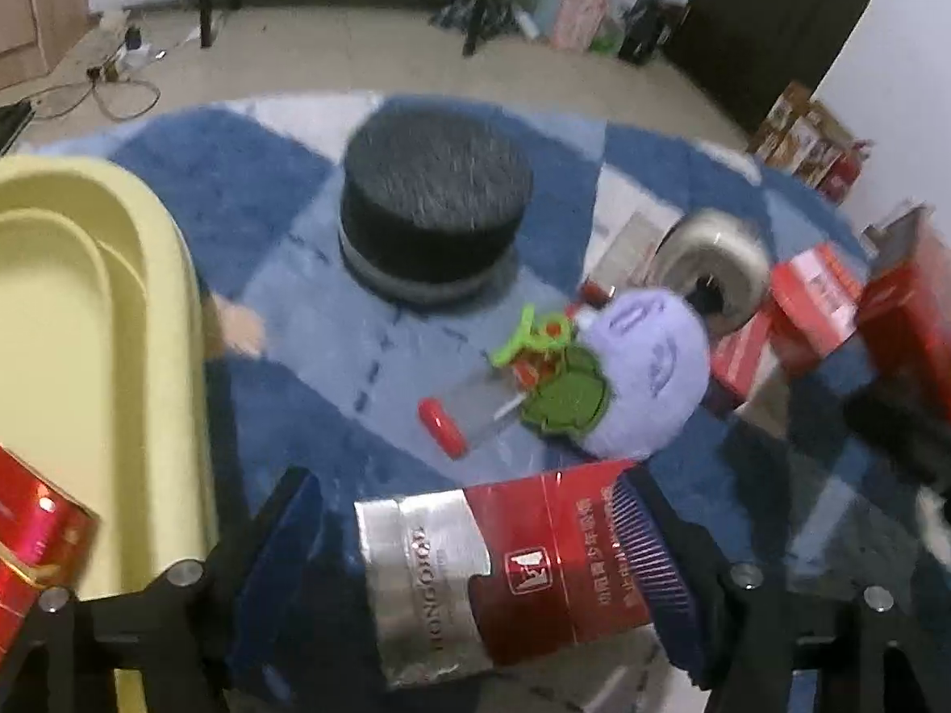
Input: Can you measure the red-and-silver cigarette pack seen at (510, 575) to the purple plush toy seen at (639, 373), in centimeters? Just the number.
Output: 7.6
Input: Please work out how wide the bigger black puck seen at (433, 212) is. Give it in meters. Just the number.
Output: 0.060
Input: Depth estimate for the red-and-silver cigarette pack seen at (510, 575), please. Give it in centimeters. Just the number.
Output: 12.2
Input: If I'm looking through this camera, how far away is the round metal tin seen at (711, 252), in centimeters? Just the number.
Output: 15.8
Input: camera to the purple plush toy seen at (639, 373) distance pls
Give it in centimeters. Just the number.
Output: 15.5
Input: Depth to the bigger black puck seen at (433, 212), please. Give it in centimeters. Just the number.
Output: 14.9
